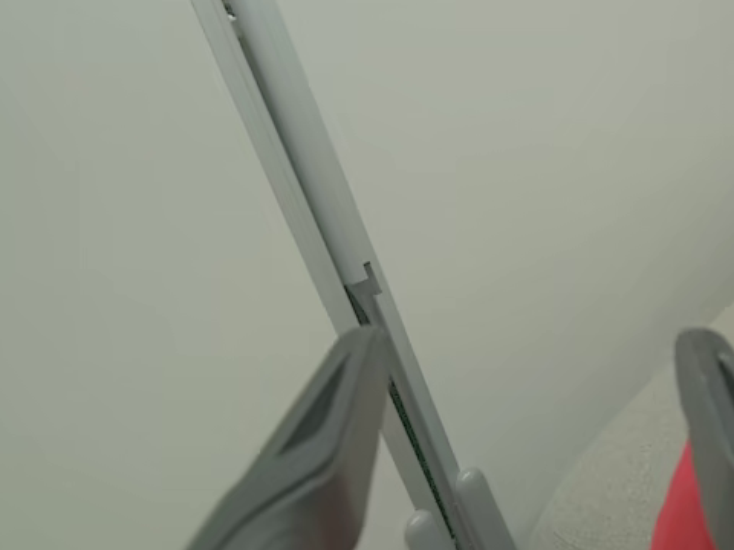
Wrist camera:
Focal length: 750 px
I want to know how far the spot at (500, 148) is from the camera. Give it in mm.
874
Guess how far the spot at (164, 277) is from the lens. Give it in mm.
663
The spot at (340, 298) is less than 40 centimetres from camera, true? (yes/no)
no
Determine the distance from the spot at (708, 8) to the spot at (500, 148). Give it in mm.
551
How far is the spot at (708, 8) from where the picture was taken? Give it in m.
1.131
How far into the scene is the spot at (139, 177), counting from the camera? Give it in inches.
25.8
